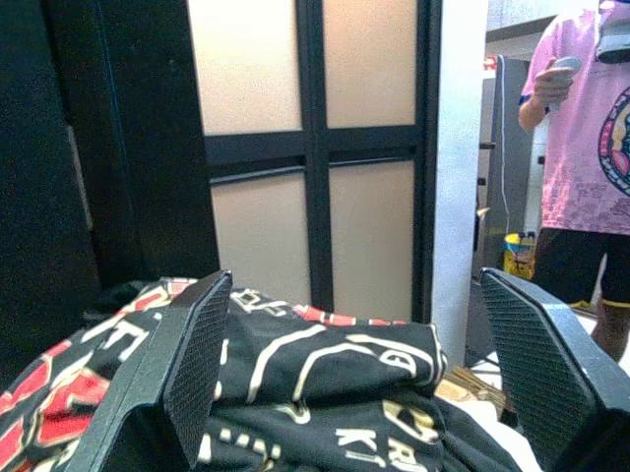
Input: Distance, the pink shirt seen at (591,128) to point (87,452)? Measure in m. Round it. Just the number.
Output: 1.22
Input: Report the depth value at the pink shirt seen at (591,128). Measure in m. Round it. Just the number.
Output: 0.99
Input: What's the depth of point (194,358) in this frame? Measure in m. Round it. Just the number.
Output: 0.08
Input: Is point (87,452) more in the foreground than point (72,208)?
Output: Yes.
